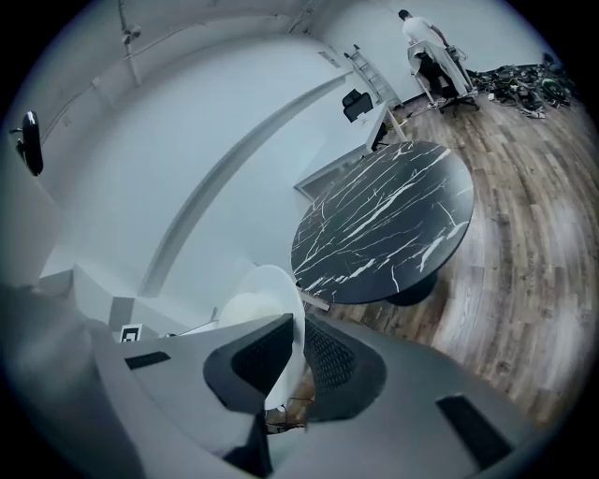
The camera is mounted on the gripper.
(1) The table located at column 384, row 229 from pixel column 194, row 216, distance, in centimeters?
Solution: 143.3 centimeters.
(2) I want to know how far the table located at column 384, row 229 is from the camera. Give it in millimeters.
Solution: 364 millimeters.
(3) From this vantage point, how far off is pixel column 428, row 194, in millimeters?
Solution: 296 millimeters.
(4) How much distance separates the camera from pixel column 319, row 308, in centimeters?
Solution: 129.1 centimeters.
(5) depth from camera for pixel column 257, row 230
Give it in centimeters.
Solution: 140.7 centimeters.
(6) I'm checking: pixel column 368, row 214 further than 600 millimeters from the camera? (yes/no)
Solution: No.
